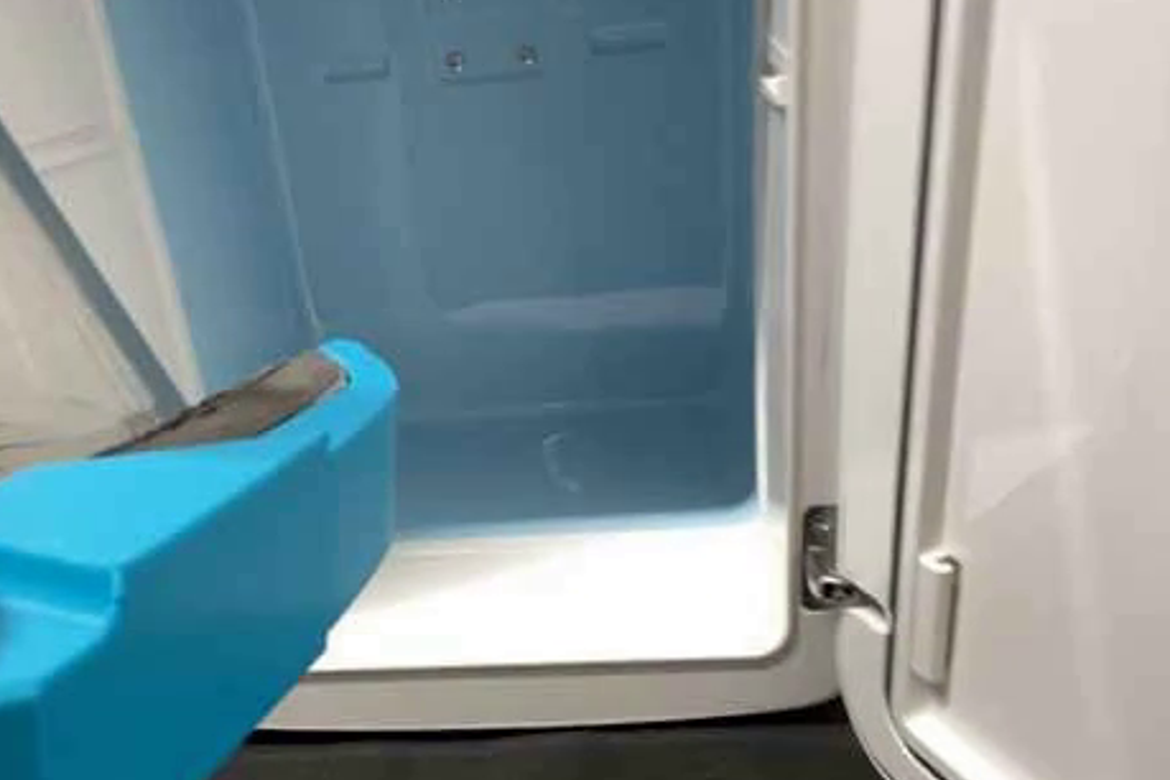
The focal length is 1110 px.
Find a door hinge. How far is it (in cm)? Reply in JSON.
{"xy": [829, 592], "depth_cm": 31.4}
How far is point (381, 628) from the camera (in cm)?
38.1
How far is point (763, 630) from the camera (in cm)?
34.9
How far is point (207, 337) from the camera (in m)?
0.424
